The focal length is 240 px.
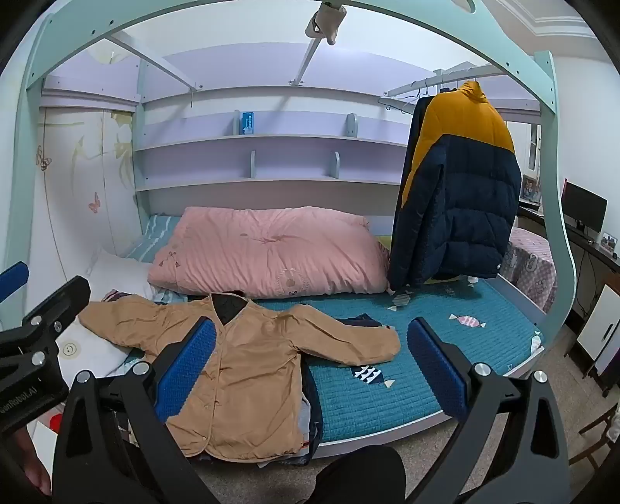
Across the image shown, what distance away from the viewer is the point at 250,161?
1.222 m

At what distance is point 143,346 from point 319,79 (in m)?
1.486

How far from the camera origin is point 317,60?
41.01 inches

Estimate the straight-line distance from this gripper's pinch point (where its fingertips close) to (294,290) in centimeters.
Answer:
75.5

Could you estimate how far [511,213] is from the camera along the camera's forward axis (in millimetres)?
681

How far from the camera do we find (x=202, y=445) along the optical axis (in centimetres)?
35.0

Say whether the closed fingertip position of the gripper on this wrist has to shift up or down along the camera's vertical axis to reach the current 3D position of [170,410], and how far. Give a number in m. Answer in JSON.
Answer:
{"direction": "down", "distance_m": 0.020}

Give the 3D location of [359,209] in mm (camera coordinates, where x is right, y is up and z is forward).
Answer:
(301, 273, 1435)

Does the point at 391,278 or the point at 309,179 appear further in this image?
the point at 309,179

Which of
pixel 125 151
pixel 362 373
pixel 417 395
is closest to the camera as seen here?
pixel 417 395

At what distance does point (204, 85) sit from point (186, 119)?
0.730 feet

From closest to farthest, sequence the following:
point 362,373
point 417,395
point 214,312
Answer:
1. point 417,395
2. point 362,373
3. point 214,312

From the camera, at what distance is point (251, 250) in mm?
891

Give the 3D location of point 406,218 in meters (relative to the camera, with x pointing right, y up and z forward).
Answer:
(0.307, 0.111, 0.712)

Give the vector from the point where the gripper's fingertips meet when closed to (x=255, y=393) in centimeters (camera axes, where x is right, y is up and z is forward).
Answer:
(-13.1, -29.9, 36.2)

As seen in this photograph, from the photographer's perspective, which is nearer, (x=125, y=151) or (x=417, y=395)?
(x=417, y=395)

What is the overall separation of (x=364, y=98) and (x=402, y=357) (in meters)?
1.387

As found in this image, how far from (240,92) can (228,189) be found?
1.924ft

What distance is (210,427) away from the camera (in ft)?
1.284

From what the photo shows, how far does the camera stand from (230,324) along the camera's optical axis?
2.334 ft

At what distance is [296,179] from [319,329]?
83.2cm

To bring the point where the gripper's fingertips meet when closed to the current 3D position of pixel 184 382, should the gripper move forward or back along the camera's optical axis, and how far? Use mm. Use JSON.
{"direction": "back", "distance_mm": 55}

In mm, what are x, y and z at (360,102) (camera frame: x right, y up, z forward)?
(304, 917, 1220)

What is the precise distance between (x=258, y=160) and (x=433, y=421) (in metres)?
1.404

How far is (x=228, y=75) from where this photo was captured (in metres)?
0.994

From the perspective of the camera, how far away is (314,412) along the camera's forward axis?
19.03 inches

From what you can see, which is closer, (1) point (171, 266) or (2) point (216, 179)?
(1) point (171, 266)
